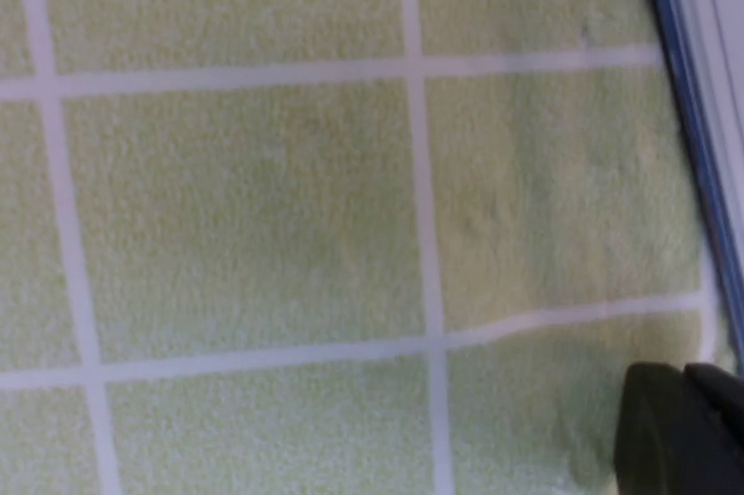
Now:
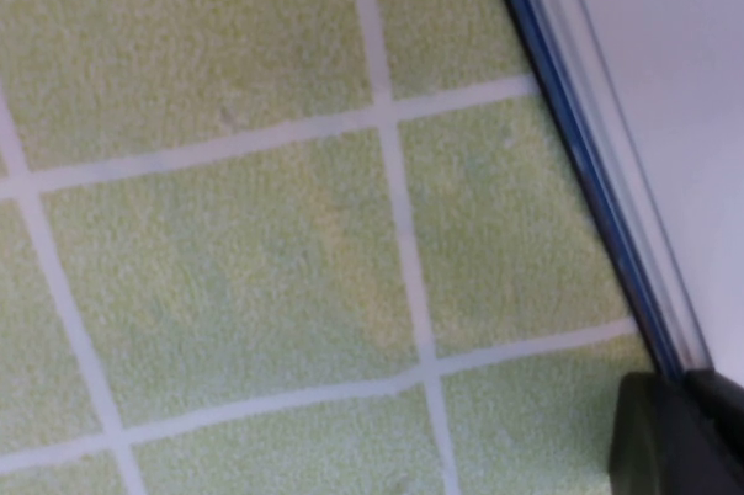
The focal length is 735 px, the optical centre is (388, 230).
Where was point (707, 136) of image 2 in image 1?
out of view
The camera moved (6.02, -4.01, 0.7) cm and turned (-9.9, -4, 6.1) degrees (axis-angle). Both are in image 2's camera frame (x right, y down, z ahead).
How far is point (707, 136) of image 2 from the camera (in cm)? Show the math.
Match in image 1: out of view, so can't triangulate
Depth ≈ 11.3 cm
